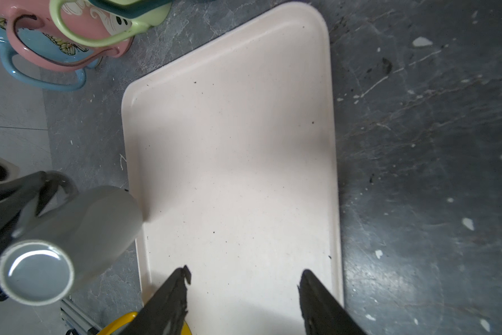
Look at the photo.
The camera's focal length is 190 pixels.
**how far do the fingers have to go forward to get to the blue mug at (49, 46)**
9.6 inches.

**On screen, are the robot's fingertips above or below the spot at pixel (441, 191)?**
Below.

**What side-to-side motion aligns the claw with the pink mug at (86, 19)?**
6.8 inches left.

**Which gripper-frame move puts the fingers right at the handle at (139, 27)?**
4.6 inches left, 5.0 inches up, 8.2 inches forward.

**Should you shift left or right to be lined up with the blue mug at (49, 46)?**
Left.

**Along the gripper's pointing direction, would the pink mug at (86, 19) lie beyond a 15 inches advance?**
No.

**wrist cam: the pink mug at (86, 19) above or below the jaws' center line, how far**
5.2 inches up.

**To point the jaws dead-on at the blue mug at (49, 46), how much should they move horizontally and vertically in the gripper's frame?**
10.3 inches left, 4.4 inches up.

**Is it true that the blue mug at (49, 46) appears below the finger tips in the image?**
No.

